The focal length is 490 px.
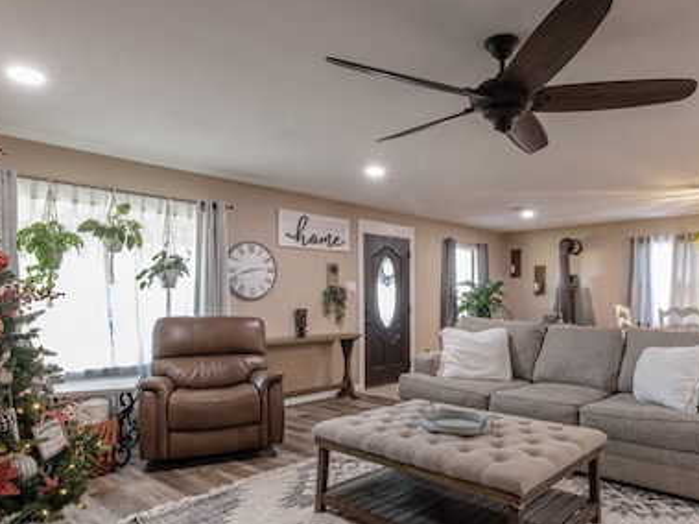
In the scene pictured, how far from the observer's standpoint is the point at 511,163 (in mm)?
4055

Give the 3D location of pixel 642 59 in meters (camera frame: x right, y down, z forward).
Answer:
(1.44, -0.98, 2.24)

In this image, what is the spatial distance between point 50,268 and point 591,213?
5881 millimetres

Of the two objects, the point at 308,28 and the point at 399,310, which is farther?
the point at 399,310

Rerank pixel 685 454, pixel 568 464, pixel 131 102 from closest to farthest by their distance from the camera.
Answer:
1. pixel 568 464
2. pixel 685 454
3. pixel 131 102

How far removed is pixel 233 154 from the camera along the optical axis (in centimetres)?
422

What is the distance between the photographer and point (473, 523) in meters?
2.10

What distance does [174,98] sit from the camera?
10.3ft

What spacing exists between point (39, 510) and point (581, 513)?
2405 mm

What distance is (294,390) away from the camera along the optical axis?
5.40m

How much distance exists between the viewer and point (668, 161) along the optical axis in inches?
148

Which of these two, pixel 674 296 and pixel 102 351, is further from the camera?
pixel 674 296

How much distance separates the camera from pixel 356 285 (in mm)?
6060

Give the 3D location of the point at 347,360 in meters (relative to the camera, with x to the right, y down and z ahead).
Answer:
(0.02, 1.15, 5.60)

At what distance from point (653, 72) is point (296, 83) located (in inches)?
74.5

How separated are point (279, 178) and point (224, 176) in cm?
51

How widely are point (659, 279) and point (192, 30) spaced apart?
658 centimetres

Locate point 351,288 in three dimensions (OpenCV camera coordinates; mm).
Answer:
(70, 345, 6001)

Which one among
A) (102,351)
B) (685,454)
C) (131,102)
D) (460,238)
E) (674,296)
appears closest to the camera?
(685,454)

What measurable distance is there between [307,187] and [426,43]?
3119 millimetres

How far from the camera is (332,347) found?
580cm

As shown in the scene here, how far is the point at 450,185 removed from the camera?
4.97 m

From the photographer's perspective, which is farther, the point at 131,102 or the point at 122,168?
the point at 122,168
